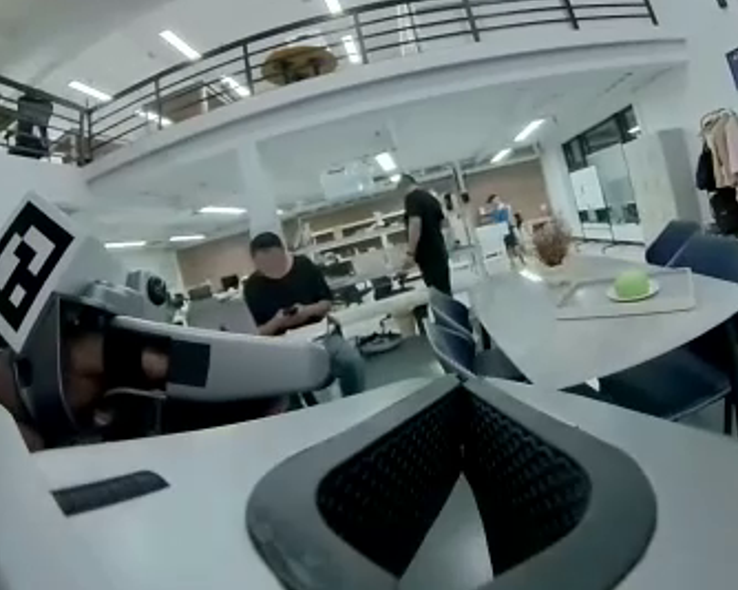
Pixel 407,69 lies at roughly 276 cm from the camera.
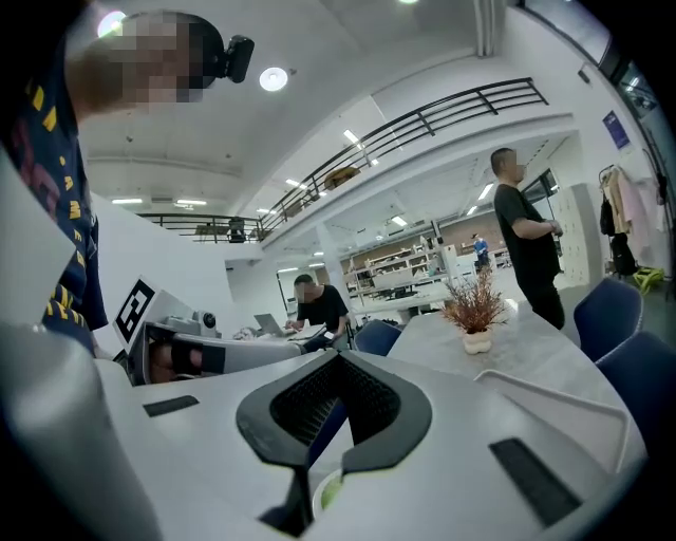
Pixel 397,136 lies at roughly 225 cm from the camera.
